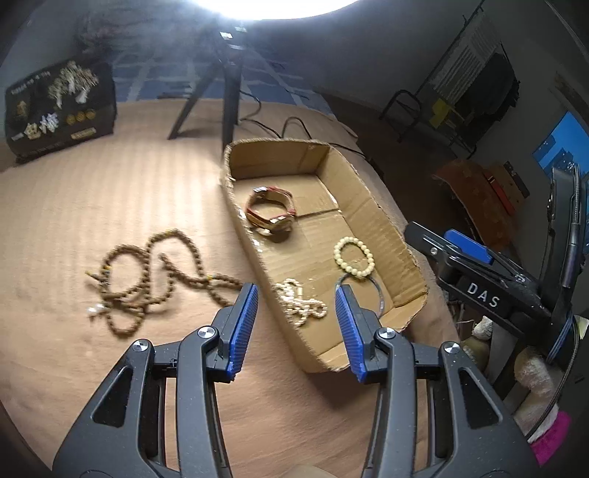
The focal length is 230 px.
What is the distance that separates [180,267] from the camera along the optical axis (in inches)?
8.31

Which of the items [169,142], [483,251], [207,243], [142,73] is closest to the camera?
[483,251]

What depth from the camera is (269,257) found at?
0.252 metres

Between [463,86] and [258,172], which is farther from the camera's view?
[463,86]

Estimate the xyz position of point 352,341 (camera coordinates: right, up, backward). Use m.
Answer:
(0.022, -0.042, -0.078)

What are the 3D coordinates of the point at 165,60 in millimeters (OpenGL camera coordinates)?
(-423, 560, -489)

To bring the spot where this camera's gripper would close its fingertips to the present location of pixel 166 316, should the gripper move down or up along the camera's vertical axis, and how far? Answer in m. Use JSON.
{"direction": "down", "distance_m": 0.045}

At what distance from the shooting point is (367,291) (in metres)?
0.270

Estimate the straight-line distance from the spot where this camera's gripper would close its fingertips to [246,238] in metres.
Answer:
0.095

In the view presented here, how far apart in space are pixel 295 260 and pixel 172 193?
0.175 meters

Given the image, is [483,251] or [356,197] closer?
[483,251]

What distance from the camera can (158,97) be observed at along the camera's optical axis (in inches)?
14.46

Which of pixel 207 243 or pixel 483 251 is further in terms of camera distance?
pixel 207 243

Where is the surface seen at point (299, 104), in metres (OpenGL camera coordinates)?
(0.010, 0.345, -0.543)

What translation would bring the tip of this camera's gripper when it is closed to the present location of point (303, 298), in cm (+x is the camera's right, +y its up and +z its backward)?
(0.9, -3.6, -10.5)

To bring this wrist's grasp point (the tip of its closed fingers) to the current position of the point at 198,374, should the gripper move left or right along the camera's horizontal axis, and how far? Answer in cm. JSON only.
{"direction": "left", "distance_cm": 2.7}

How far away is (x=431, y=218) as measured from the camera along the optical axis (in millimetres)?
1129

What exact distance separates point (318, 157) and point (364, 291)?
20.6 centimetres

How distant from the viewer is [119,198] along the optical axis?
217 millimetres

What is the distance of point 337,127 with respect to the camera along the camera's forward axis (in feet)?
1.698

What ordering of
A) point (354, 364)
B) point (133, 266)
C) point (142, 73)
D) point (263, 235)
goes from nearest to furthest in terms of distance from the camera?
1. point (354, 364)
2. point (133, 266)
3. point (263, 235)
4. point (142, 73)

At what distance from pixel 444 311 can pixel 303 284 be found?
11.05 inches

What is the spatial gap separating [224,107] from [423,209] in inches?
47.41

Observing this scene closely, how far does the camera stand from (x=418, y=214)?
1.085 meters

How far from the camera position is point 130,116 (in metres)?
0.293

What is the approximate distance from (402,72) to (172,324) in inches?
87.59

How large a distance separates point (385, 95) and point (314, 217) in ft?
6.555
